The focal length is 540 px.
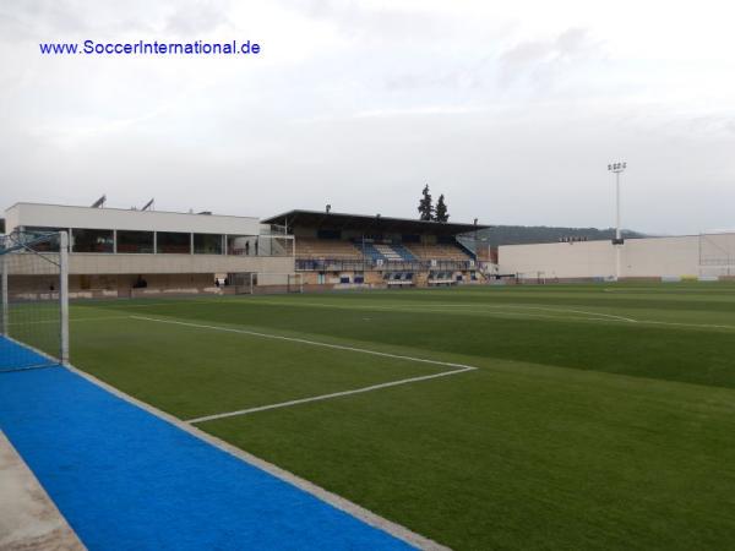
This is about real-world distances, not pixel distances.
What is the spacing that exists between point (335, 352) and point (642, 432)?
25.6 ft

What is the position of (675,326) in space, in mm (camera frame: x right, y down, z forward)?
(9339, 1541, 16500)

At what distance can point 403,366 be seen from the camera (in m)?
11.0

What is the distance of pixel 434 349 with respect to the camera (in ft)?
43.8

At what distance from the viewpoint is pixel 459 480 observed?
486 cm

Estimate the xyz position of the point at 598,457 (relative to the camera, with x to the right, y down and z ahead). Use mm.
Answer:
(2326, 1833, 5484)

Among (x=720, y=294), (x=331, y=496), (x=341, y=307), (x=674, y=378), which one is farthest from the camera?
(x=720, y=294)

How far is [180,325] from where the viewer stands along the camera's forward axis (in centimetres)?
2077

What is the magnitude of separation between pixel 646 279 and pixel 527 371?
72.4m

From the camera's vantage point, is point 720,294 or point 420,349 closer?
point 420,349

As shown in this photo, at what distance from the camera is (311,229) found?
72438 mm

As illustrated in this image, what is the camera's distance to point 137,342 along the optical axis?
15492 millimetres

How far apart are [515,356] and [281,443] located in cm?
737

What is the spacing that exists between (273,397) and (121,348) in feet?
25.3

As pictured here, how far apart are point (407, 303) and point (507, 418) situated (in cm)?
2522

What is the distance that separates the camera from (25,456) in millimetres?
5715

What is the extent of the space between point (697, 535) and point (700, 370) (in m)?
7.28

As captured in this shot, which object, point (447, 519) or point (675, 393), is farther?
point (675, 393)

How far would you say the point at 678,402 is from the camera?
7.77 metres

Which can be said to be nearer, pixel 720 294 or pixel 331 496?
pixel 331 496

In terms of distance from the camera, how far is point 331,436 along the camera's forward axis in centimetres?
623

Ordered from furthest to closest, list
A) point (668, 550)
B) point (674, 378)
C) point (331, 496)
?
point (674, 378)
point (331, 496)
point (668, 550)

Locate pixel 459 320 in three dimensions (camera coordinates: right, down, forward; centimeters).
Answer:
(336, 162, 1977)
